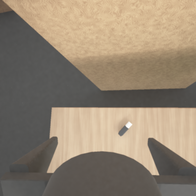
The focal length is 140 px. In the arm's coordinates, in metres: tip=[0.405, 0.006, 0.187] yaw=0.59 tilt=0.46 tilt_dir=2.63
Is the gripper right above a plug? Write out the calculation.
Plug: pixel (124, 129)
Spot straight below the gripper: (123, 128)
Gap right in the image ≈ 0.003 m
Gap up in the image ≈ -0.002 m
Image right, in the arm's axes = (cos(yaw), sin(yaw)) = (cos(0.59), sin(0.59)) = (0.831, 0.556)
Image up, in the arm's axes = (-sin(yaw), cos(yaw)) = (-0.556, 0.831)
Move = gap right × image right + gap up × image up = 0.003 × (0.831, 0.556) + (-0.002) × (-0.556, 0.831) = (0.004, 0.000) m
Goal = tip + move = (0.405, 0.006) + (0.004, 0.000) = (0.409, 0.006) m
Length of the move = √(0.004² + 0.000²) = 0.004 m
Lined up (within 0.02 m)? 0.004 < 0.02, so yes
